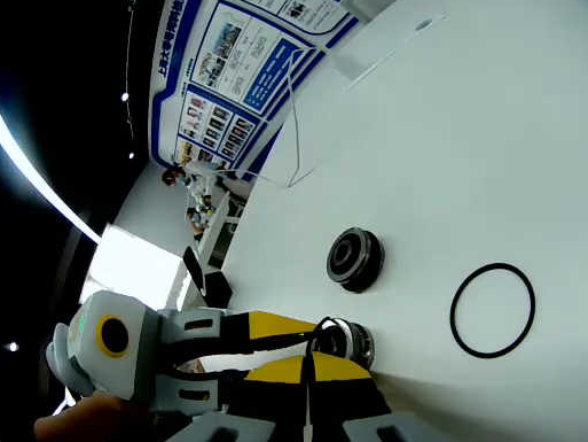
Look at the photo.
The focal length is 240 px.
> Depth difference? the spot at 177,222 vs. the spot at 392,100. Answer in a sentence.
How much farther the spot at 177,222 is than the spot at 392,100 from the camera: 381.6cm.
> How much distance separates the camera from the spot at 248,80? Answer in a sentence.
The depth of the spot at 248,80 is 230.7cm.
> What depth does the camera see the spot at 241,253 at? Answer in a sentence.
The depth of the spot at 241,253 is 54.1cm.
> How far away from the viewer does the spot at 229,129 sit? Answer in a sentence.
From the look of it, the spot at 229,129 is 305.0cm from the camera.
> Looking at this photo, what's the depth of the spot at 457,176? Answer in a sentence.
Along the camera's viewing axis, the spot at 457,176 is 12.6cm out.
